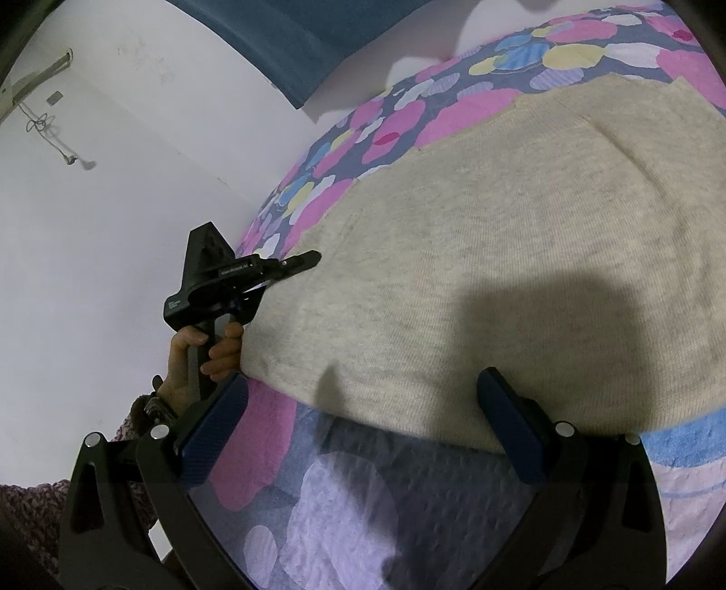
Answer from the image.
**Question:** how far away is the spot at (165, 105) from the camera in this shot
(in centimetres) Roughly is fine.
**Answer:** 74 centimetres

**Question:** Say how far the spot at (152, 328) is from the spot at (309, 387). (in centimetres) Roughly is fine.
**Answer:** 99 centimetres

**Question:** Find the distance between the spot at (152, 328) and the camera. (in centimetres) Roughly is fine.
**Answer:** 82 centimetres

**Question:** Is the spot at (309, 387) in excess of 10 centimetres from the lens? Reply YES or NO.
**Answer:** YES

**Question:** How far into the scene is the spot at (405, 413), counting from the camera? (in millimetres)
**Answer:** 122 millimetres

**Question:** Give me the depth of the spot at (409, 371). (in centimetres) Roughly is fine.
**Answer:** 14 centimetres

